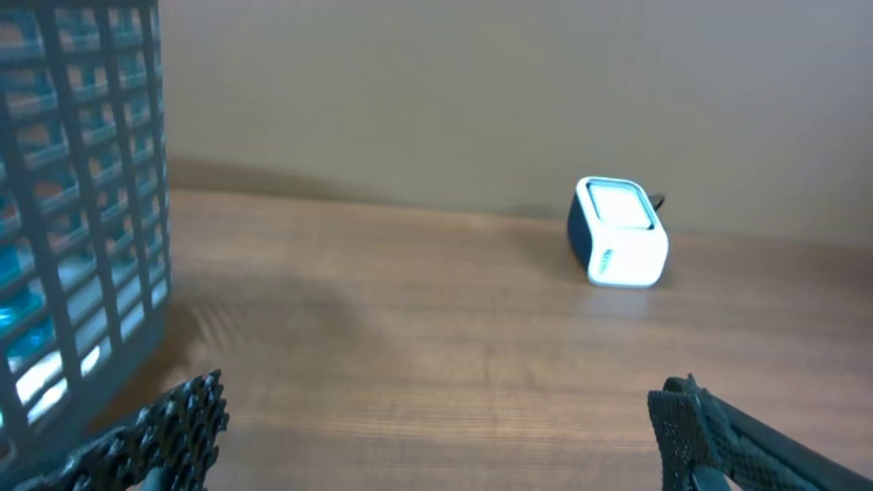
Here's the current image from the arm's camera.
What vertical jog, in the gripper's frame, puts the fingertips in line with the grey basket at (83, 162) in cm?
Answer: 1.1 cm up
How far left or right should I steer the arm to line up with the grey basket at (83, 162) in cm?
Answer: 18.4 cm left
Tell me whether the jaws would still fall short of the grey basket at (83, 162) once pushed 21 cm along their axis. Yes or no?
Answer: No
